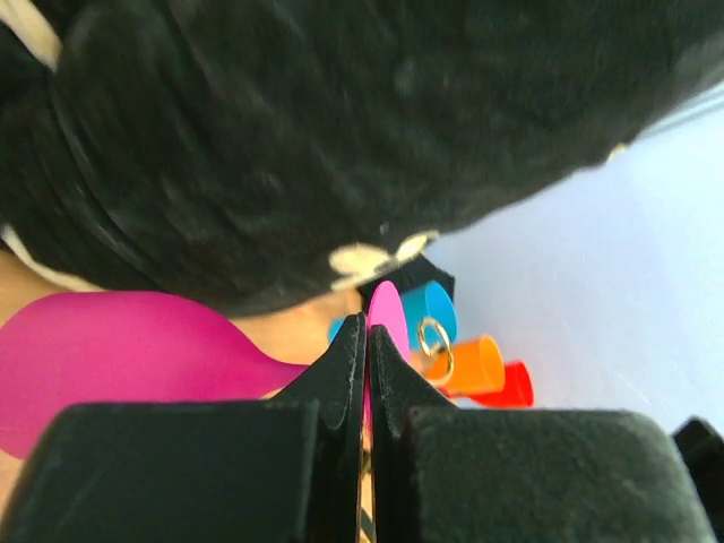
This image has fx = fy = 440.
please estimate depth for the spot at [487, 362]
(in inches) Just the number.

26.7

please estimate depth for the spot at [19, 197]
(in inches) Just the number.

11.4

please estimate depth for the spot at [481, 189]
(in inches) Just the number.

10.2

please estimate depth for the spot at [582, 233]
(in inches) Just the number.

33.3

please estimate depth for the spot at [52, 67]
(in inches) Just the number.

10.4

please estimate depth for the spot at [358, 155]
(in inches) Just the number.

8.8

